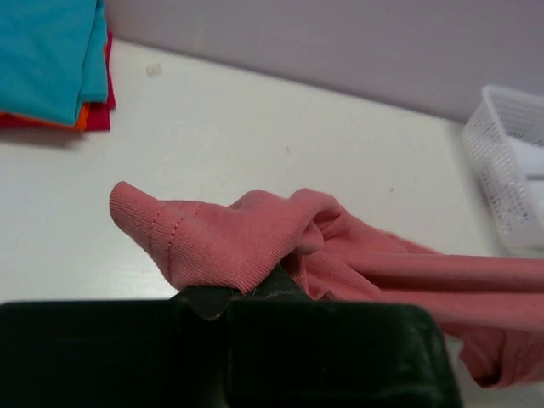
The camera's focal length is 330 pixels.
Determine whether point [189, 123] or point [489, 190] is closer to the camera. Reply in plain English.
From the camera's viewpoint, the closer of point [189, 123] and point [489, 190] is point [189, 123].
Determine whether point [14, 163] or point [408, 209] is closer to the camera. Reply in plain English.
From the camera's viewpoint, the closer of point [14, 163] and point [408, 209] is point [14, 163].
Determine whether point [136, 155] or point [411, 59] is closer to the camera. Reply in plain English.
From the camera's viewpoint, the closer of point [136, 155] and point [411, 59] is point [136, 155].
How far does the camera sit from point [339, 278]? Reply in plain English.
The distance from the camera to point [339, 278] comes out to 149 mm.
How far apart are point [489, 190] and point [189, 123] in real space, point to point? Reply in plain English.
A string stretched from point [489, 190] to point [189, 123] would measure 592 mm.
